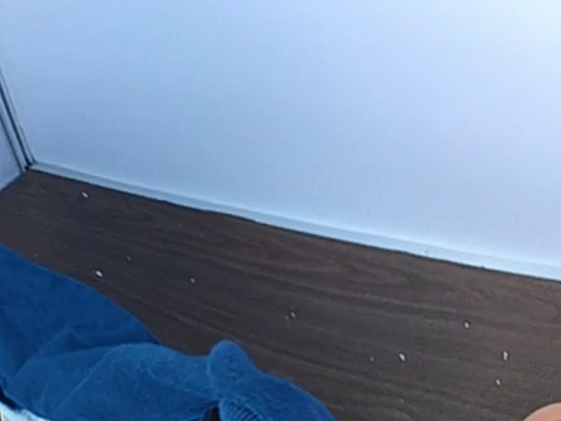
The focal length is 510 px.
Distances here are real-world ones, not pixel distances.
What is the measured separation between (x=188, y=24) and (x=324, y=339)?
1.390 ft

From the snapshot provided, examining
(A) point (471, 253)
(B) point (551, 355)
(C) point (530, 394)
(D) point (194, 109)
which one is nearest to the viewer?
(C) point (530, 394)

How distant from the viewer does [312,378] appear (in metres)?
0.514

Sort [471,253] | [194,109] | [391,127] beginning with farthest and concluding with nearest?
[194,109] → [471,253] → [391,127]

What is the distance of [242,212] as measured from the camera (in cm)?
75.3

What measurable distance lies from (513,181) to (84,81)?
0.653 metres

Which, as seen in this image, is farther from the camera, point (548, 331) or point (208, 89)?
point (208, 89)

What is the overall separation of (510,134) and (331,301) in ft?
0.924

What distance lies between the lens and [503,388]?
1.537ft

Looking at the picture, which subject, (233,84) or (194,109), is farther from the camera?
(194,109)

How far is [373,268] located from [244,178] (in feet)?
0.764

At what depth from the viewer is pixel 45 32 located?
0.743 meters

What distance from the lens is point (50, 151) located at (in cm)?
92.1

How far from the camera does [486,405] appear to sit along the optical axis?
0.457 meters

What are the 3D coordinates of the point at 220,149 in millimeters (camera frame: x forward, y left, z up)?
(727, 86, 87)

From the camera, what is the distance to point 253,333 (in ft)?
1.872

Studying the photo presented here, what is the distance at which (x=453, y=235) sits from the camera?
25.25 inches

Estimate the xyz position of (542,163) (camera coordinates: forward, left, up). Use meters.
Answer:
(0.532, -0.300, 0.048)

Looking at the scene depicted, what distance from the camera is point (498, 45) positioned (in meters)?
0.480

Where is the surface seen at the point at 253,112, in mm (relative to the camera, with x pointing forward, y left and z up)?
(663, 35, 129)

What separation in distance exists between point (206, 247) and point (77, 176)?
14.11 inches

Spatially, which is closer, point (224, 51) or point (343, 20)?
point (343, 20)

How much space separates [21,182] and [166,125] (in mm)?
361
